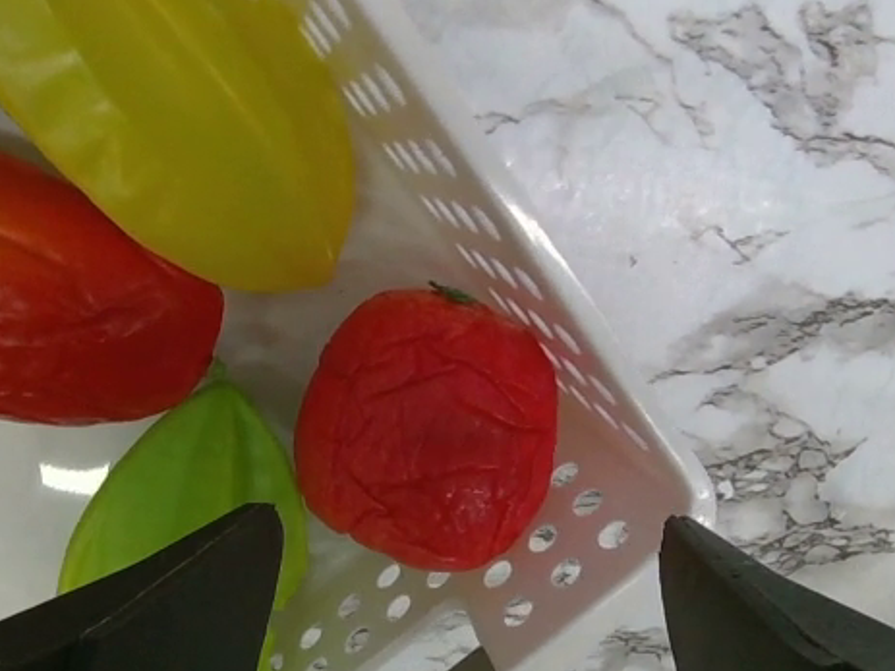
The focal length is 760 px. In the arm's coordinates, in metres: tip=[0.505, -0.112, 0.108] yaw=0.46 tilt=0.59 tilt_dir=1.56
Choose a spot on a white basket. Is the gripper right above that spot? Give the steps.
White basket: pixel (445, 217)
Going straight down, the gripper lands at: (441, 493)
Offset right in the picture ≈ 0.012 m
Offset up in the picture ≈ 0.055 m
Picture right, in the arm's axes = (cos(yaw), sin(yaw)) = (cos(0.46), sin(0.46)) = (0.896, 0.444)
Picture up, in the arm's axes = (-sin(yaw), cos(yaw)) = (-0.444, 0.896)
Move = offset right × picture right + offset up × picture up = 0.012 × (0.896, 0.444) + 0.055 × (-0.444, 0.896) = (-0.014, 0.055) m
New position = tip + move = (0.505, -0.112) + (-0.014, 0.055) = (0.491, -0.057) m
Distance to move = √((-0.014)² + 0.055²) = 0.057 m
Lined up (within 0.02 m)? 0.057 ≥ 0.02, so no
